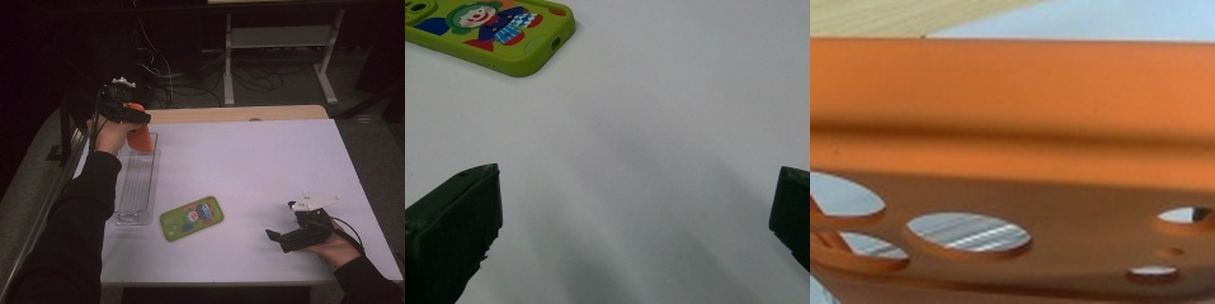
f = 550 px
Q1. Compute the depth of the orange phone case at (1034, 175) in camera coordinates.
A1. 0.057 m

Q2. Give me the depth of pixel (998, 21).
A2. 0.282 m

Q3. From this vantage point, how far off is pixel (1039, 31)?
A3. 0.280 m

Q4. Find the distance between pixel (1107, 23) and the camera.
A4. 0.281 m

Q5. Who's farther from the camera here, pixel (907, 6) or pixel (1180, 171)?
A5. pixel (907, 6)

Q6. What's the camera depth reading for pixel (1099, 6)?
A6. 0.285 m

